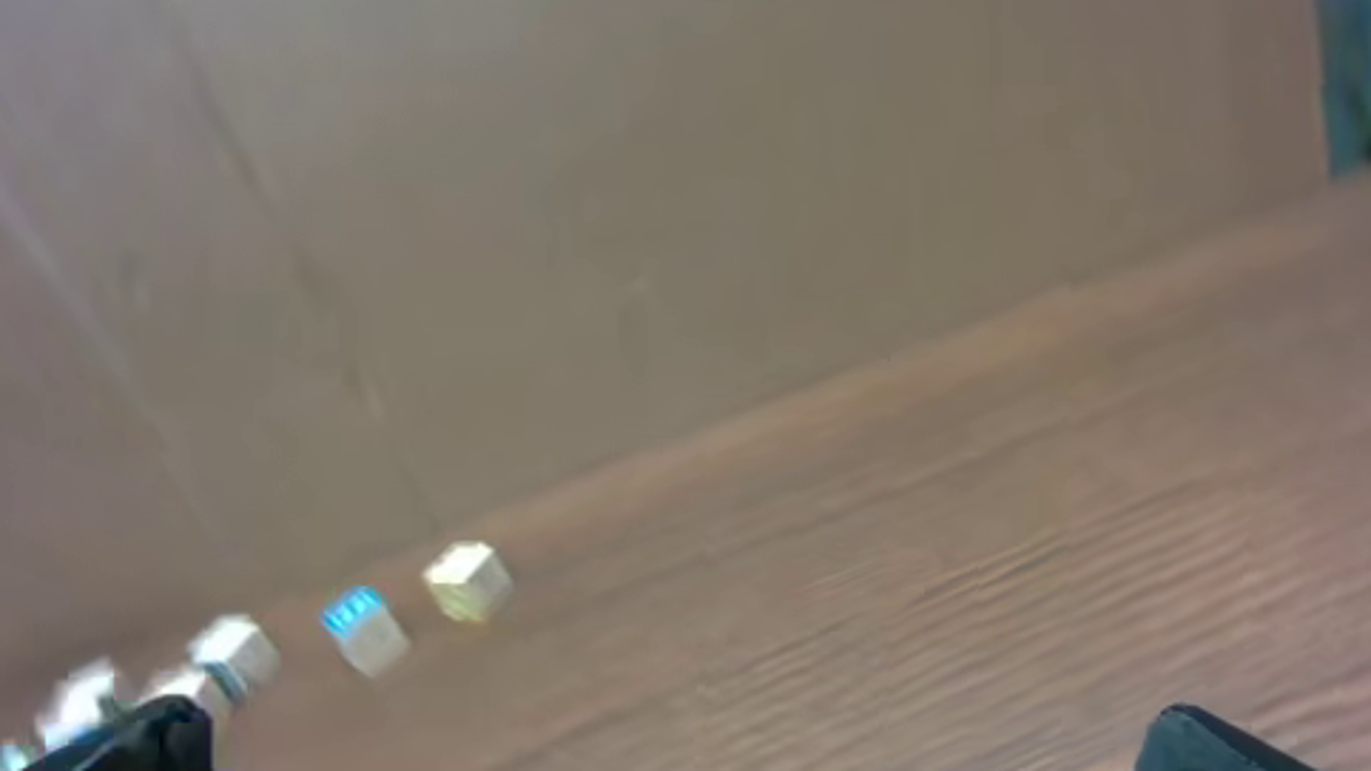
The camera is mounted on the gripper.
Input: Camera-to-pale wooden cube at x=467, y=576 range (centimeters)? Digits only.
Output: 50.9
Input: To grasp the pale wooden cube at x=467, y=576, what opening width is needed (centimeters)? Digits only.
Output: 4.3
